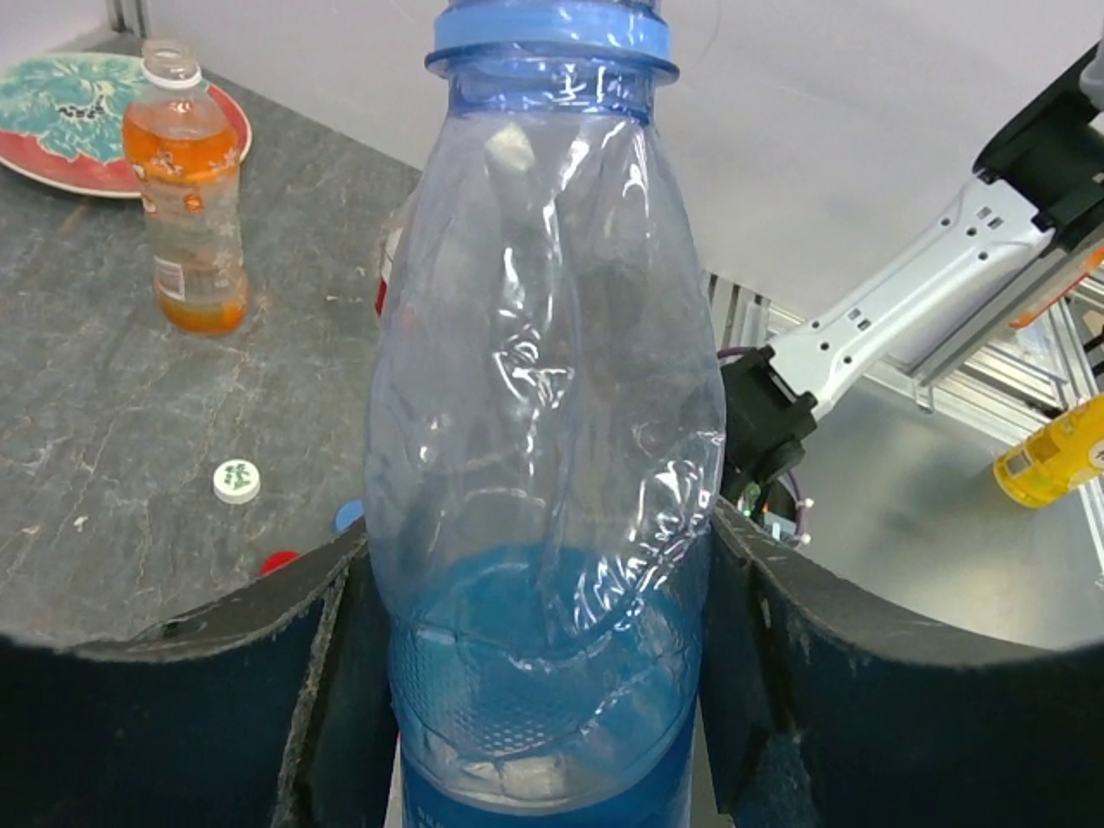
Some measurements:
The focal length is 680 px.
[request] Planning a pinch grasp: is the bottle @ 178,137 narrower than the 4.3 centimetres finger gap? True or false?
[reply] False
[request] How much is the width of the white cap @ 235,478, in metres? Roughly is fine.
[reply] 0.03 metres
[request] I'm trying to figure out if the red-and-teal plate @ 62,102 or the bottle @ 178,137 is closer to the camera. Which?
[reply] The bottle
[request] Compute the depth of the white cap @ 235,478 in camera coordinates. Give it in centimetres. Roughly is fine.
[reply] 47 centimetres
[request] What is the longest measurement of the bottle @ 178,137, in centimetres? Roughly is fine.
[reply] 21 centimetres
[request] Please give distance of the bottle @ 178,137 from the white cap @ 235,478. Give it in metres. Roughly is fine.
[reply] 0.22 metres
